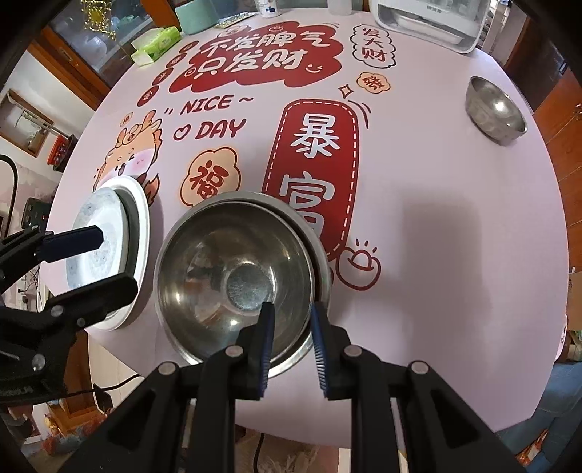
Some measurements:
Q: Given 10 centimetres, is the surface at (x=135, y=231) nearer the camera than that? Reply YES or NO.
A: NO
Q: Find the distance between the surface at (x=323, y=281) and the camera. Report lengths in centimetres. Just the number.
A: 15.2
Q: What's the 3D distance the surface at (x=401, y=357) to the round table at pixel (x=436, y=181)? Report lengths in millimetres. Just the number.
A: 192
